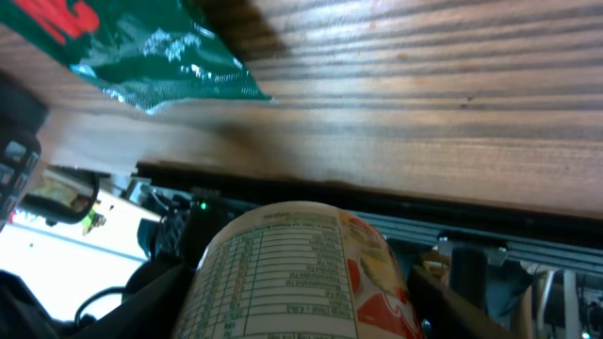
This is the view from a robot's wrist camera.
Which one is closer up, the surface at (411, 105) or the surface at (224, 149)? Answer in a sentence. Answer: The surface at (411, 105) is closer.
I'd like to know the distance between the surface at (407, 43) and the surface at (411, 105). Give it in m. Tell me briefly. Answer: 0.037 m
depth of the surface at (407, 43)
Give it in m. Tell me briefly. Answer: 0.111 m from the camera.
